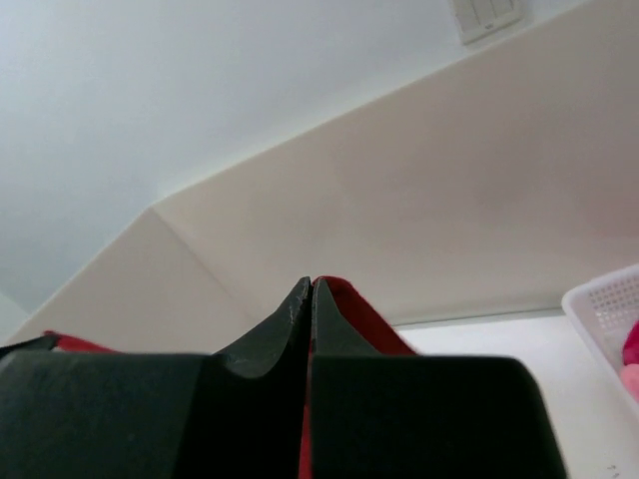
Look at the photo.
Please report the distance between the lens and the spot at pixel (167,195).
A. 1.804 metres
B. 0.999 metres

B

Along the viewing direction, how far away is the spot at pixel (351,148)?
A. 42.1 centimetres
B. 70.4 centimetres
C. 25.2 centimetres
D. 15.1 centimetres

B

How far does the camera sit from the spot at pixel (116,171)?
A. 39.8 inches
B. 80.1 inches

A

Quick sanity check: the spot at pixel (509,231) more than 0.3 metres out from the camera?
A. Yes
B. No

A

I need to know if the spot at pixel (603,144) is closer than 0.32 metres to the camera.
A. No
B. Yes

A

